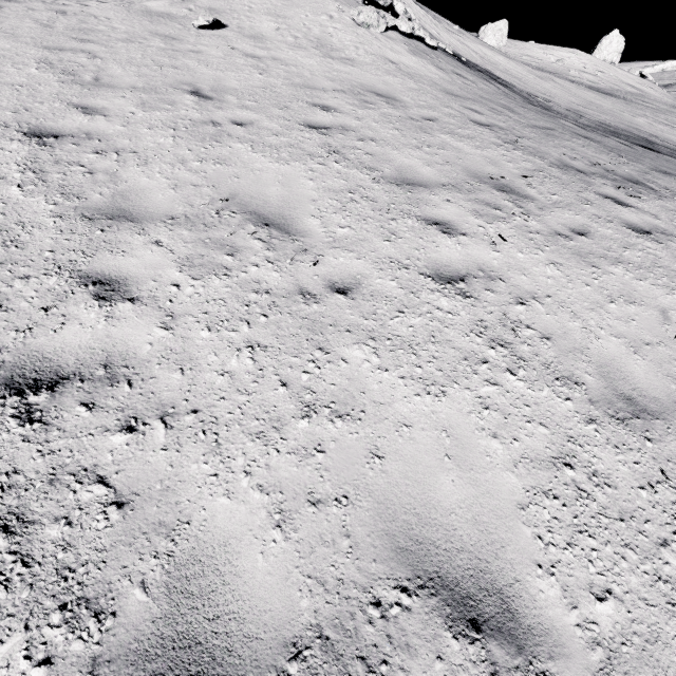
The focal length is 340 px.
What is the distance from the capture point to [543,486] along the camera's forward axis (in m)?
2.69

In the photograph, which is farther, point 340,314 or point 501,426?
point 340,314

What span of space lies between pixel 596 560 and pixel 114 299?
4.48 meters

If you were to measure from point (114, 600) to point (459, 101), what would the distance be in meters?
11.1

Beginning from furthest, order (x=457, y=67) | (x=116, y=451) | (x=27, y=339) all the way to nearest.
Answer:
(x=457, y=67) > (x=27, y=339) > (x=116, y=451)

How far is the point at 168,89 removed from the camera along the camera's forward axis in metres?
6.34

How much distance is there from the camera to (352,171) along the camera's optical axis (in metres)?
5.34

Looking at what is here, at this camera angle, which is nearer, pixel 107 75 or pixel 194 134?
pixel 194 134

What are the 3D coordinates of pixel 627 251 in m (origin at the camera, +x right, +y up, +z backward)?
(4.34, 1.29, -5.05)

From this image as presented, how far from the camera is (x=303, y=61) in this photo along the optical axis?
873cm

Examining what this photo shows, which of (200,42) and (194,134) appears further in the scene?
(200,42)

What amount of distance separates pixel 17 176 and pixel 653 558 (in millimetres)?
7279

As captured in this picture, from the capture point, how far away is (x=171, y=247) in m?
3.71

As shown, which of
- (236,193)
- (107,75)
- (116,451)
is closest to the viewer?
(116,451)

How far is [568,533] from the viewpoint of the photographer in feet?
8.23

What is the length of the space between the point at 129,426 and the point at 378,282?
2.74 meters

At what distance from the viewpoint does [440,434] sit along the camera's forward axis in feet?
9.27

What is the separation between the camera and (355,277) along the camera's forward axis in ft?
12.6

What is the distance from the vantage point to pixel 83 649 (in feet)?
5.82

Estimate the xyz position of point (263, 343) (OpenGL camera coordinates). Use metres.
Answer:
(-0.69, -0.05, -3.12)

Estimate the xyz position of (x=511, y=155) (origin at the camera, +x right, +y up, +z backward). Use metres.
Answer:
(3.46, 3.63, -6.74)

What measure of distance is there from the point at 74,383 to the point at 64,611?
1.48 meters

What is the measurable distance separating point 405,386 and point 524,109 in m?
11.5
